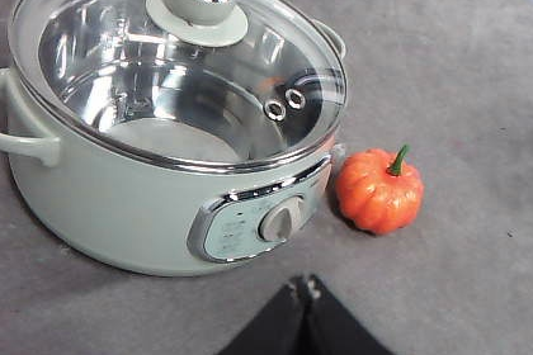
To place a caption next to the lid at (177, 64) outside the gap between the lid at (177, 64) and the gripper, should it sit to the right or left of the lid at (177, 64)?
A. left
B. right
A
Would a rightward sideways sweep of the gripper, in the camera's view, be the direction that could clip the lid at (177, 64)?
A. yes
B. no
B
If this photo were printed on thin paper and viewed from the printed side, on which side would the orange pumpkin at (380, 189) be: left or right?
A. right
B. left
A
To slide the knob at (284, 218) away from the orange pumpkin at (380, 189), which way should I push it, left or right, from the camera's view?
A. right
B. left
B
